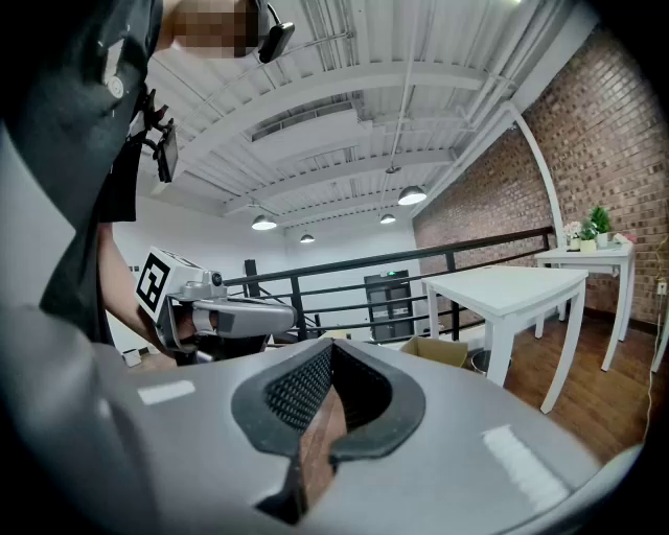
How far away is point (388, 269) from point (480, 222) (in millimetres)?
4043

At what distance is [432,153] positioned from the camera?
2.512 meters

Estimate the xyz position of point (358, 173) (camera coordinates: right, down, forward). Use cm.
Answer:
(45.5, -177.5, 286.4)

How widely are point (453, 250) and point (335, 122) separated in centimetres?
189.1

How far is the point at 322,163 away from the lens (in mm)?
2824

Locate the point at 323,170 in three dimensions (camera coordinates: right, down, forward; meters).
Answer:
(-0.236, -1.925, 2.996)

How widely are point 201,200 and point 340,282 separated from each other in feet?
17.497

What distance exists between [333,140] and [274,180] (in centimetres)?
187.6

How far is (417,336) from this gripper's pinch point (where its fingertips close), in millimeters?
1293

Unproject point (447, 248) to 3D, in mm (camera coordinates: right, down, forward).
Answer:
(942, -130, 1155)

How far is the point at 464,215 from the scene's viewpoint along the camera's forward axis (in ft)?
8.796

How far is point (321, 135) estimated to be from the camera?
1707mm

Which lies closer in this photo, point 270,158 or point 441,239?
point 270,158

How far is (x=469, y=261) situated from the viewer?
277.5 cm

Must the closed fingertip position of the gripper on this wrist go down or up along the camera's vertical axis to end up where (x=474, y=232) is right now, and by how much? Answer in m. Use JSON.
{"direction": "up", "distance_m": 0.666}

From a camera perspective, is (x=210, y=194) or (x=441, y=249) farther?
(x=210, y=194)

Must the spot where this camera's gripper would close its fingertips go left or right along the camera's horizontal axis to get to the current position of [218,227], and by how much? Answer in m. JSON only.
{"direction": "left", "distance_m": 2.979}

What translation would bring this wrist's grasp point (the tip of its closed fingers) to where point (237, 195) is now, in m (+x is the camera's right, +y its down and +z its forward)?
(-2.421, -1.753, 3.316)

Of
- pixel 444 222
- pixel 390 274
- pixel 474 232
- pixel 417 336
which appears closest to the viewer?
pixel 417 336

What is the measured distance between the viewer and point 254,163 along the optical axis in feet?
7.996

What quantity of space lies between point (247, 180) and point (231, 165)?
0.595m

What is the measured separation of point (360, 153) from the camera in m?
2.623

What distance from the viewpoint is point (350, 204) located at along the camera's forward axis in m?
4.789

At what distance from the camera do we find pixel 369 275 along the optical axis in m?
6.245

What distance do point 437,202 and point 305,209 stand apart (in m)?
4.014

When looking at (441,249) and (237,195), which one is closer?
(441,249)

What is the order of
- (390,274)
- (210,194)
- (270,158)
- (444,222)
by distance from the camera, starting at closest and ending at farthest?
(270,158) → (210,194) → (444,222) → (390,274)
